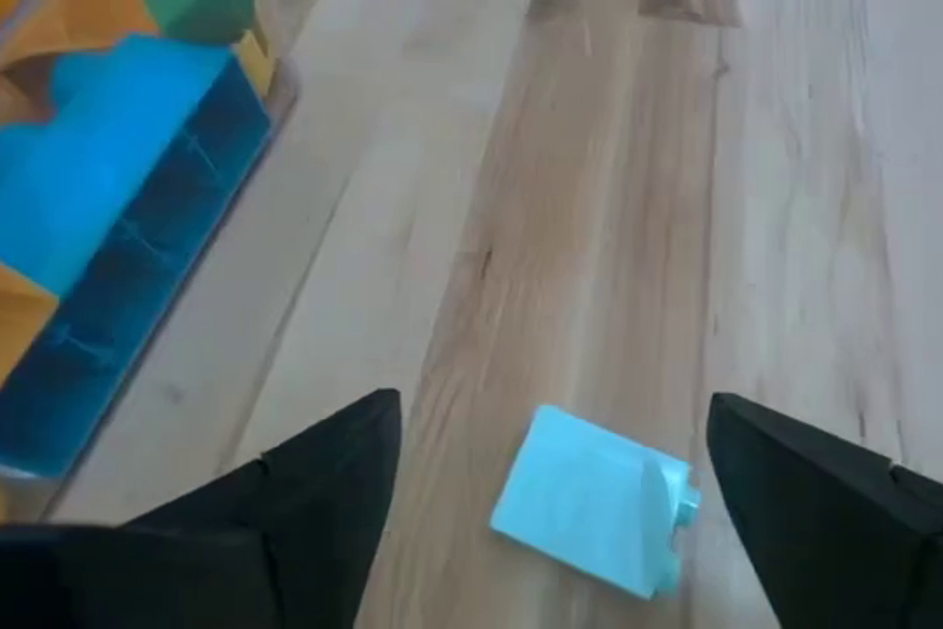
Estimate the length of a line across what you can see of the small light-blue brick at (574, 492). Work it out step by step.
Actual size ≈ 4.1 cm
Endpoints: (511, 465), (675, 535)
Apparent size = √((675 - 511)² + (535 - 465)²) = 178 px
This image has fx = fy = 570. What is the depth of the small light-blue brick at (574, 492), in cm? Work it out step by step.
Distance = focal length · actual size / apparent size = 570 · 4.1 / 178 = 13.1 cm
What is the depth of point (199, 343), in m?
0.170
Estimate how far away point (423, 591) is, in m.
0.138
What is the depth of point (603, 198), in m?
0.188
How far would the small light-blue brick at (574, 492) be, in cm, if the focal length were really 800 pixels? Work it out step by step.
Distance = focal length · actual size / apparent size = 800 · 4.1 / 178 = 18.4 cm
